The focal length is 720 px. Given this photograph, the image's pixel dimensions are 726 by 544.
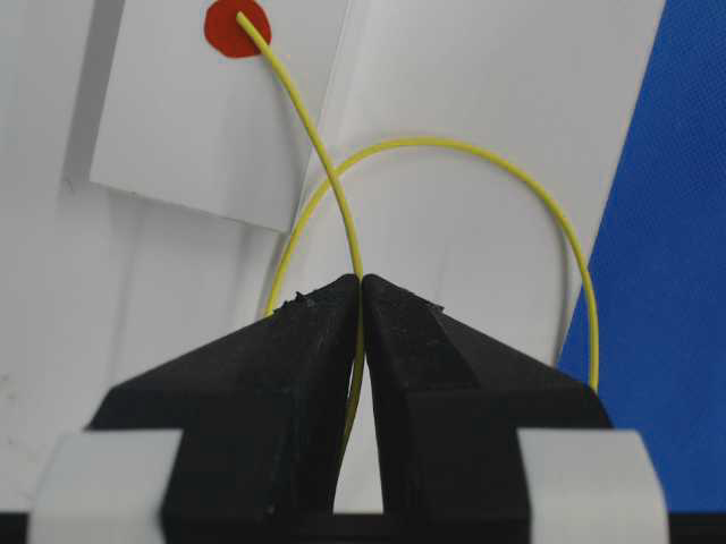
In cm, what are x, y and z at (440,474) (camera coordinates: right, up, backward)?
(0.8, -1.9, -6.7)

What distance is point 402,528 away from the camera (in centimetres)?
7.2

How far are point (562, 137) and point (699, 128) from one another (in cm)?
4.5

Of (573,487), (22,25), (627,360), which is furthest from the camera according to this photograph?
(627,360)

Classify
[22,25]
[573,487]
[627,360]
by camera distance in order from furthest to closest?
[627,360]
[22,25]
[573,487]

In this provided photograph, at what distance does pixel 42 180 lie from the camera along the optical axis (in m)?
0.209

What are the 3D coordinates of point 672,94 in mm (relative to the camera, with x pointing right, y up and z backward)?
(99, 53, -222)

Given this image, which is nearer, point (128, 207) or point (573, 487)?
point (573, 487)

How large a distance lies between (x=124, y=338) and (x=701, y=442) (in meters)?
0.189

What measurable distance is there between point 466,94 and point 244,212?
0.076 m

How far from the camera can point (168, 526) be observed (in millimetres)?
63

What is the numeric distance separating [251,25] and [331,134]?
4.1 cm

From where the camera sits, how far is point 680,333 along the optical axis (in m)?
0.232

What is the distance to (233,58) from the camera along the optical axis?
0.186 m

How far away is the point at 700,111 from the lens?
0.223 m

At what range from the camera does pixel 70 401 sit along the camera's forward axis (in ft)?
0.714

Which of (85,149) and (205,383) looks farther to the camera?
(85,149)

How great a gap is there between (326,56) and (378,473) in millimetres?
131

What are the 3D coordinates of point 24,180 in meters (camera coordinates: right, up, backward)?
(-0.094, 0.025, -0.208)

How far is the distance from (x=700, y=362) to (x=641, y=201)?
2.24 inches

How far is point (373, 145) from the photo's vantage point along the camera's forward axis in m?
0.212

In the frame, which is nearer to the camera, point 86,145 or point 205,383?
point 205,383

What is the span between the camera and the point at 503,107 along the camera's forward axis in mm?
216
